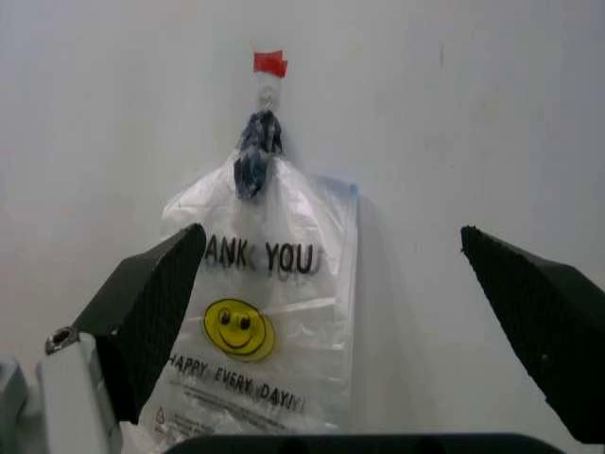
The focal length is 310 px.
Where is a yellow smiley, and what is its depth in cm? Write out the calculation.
Position in the image: (238, 330)
Opposite edges: (209, 307), (270, 352)
Size in the image = sqrt((270 - 209)^2 + (352 - 307)^2) = 76 px
Physical size ≈ 11.4 cm
Distance from the camera = focal length * physical size / size in the image = 310 * 11.4 / 76 = 46.5 cm
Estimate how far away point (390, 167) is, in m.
0.45
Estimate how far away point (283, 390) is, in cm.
40.0
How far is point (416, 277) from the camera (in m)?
0.43
